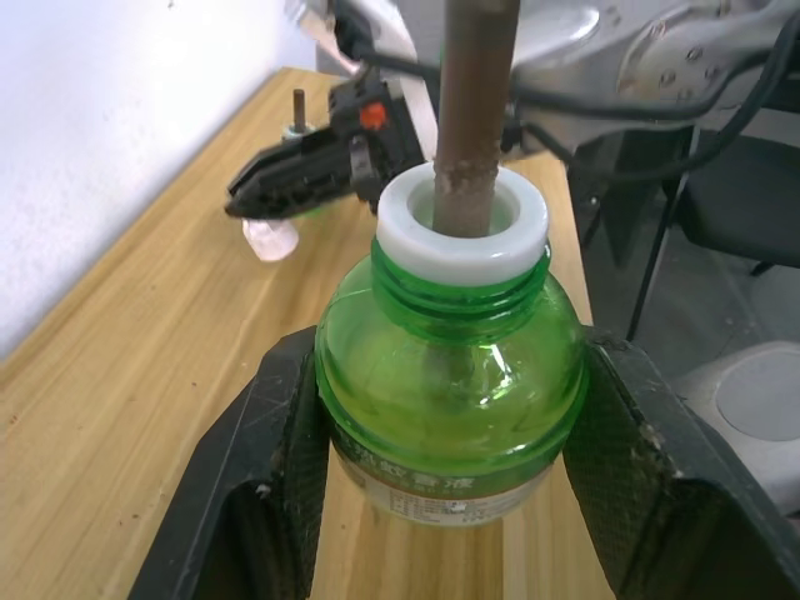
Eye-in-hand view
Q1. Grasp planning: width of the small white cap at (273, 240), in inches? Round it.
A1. 1 inch

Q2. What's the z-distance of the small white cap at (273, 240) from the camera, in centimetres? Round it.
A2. 28 centimetres

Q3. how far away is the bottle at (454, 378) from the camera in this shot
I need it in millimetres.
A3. 66 millimetres

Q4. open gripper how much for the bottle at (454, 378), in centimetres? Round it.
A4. 4 centimetres

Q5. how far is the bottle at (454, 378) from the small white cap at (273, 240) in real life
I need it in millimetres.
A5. 237 millimetres

